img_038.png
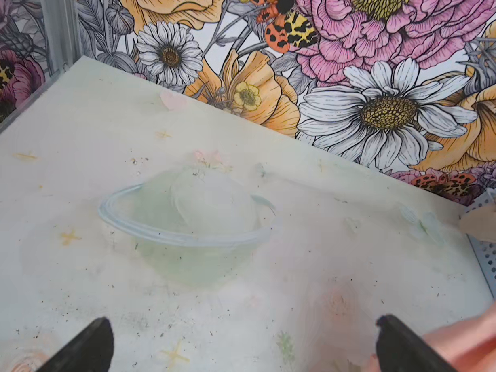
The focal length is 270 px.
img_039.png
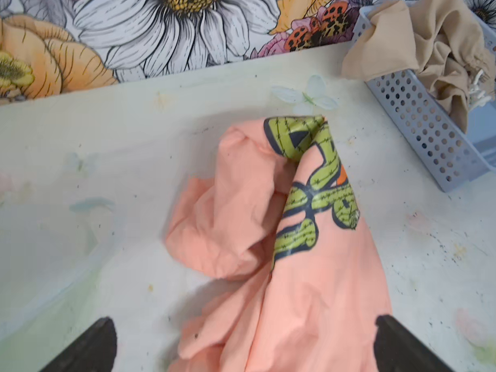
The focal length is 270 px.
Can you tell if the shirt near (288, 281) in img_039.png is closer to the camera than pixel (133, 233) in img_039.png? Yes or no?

yes

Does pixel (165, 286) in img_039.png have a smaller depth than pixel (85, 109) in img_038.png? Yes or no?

yes

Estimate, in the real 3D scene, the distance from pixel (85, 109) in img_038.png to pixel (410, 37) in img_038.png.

558 millimeters

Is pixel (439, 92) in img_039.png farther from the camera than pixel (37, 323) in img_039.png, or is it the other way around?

pixel (439, 92) in img_039.png

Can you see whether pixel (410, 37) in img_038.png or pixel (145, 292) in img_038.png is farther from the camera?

pixel (410, 37) in img_038.png

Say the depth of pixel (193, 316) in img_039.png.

305 millimeters

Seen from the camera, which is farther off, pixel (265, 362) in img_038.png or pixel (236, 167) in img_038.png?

pixel (236, 167) in img_038.png

